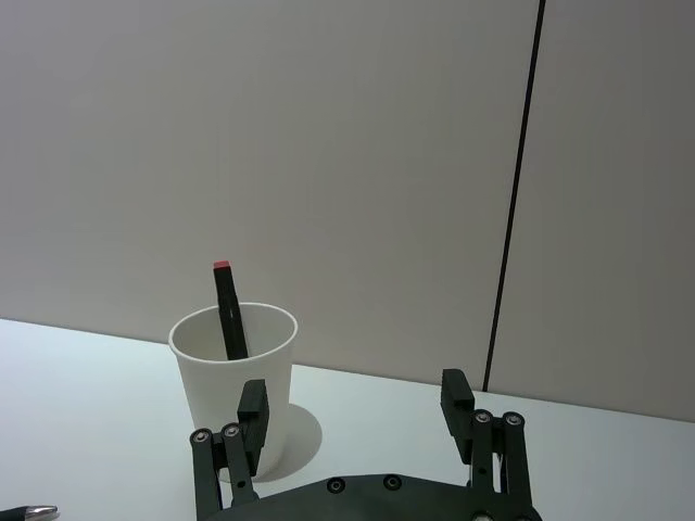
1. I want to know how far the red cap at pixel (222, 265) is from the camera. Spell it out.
thirty-four centimetres
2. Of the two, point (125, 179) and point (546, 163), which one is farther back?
point (125, 179)
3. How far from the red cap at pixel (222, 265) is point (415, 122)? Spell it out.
twenty centimetres
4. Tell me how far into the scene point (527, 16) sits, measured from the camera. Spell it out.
thirty-one centimetres
